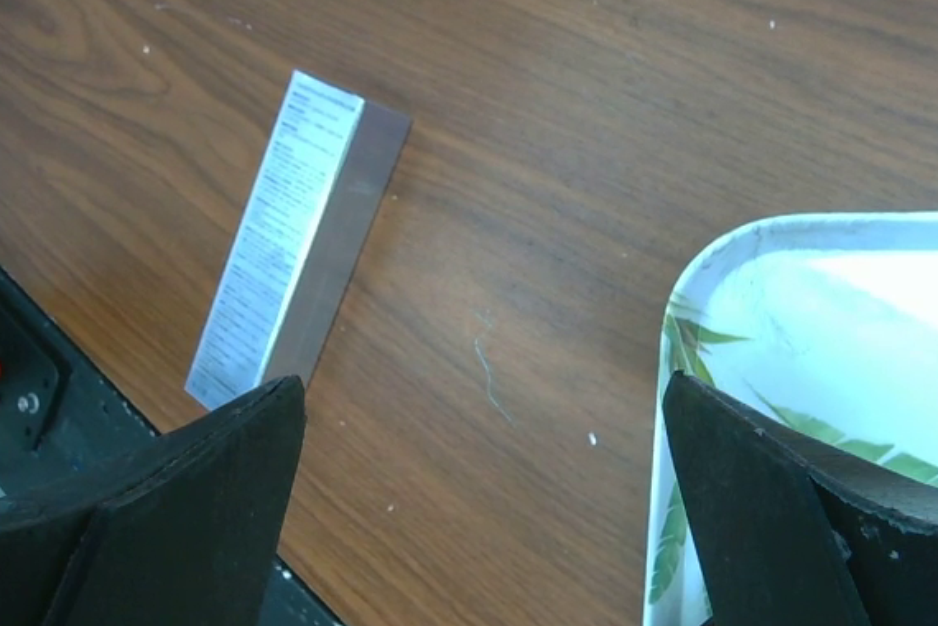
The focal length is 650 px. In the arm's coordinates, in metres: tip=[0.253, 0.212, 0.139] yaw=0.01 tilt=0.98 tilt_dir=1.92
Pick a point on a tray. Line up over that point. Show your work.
Tray: at (690, 315)
Where the gripper would land: (625, 357)
Offset right in the image: about 0.027 m
Offset up in the image: about 0.018 m
Image right, in the arm's axes = (cos(yaw), sin(yaw)) = (cos(0.01), sin(0.01)) = (1.000, 0.010)
Image up, in the arm's axes = (-sin(yaw), cos(yaw)) = (-0.010, 1.000)
Move = offset right * image right + offset up * image up = 0.027 * (1.000, 0.010) + 0.018 * (-0.010, 1.000) = (0.027, 0.018) m
Goal = tip + move = (0.253, 0.212) + (0.027, 0.018) = (0.280, 0.230) m
Length of the move = sqrt(0.027^2 + 0.018^2) = 0.032 m
Lined up to begin with (within 0.02 m)? 0.032 >= 0.02, so no
